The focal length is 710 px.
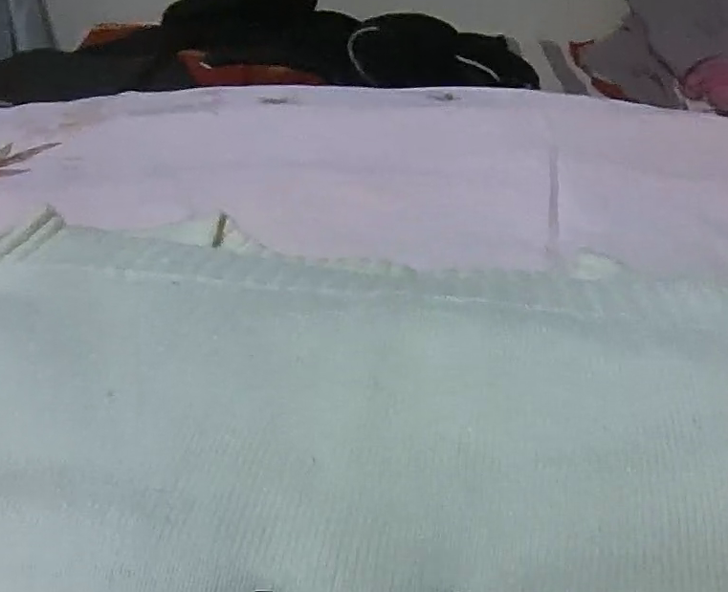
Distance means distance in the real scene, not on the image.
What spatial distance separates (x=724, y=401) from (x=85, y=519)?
0.630 feet

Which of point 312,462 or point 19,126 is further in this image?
point 19,126

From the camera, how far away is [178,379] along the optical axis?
21.8 centimetres

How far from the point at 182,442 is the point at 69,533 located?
0.046 meters

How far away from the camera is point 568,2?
1.718 meters

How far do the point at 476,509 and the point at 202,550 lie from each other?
6.9 cm

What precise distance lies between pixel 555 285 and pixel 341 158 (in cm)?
14.5

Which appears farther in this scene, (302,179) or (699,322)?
(302,179)

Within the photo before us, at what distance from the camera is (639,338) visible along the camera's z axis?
0.231 m

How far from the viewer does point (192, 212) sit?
0.318m

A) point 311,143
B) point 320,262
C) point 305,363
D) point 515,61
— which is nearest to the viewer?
point 305,363

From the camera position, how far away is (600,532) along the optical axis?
0.543ft

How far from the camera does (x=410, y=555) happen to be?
16.1cm

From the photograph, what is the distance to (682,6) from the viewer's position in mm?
1389

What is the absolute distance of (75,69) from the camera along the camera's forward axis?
1078 millimetres

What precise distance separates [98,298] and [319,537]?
0.141 m

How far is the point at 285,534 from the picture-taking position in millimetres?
167

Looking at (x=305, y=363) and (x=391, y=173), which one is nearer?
(x=305, y=363)

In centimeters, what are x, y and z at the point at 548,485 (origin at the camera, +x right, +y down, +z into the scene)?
(4.9, 4.9, 18.0)

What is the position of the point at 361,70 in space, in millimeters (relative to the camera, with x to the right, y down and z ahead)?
(-5, -384, 1168)

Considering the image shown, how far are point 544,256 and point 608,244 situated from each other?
0.108ft

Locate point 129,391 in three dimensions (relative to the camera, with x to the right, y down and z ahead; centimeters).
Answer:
(-7.3, 2.8, 21.4)

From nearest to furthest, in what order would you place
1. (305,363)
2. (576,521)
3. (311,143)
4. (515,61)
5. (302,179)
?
(576,521), (305,363), (302,179), (311,143), (515,61)
